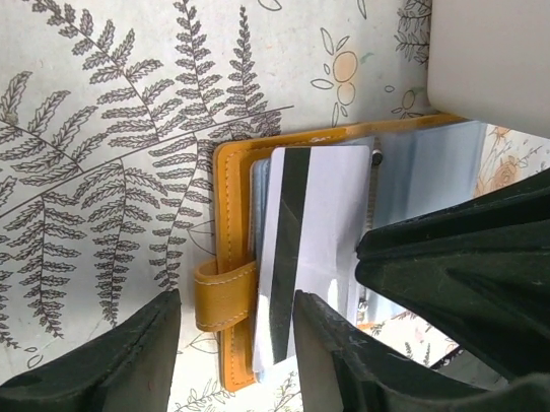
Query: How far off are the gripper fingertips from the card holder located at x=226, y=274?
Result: 0.013 m
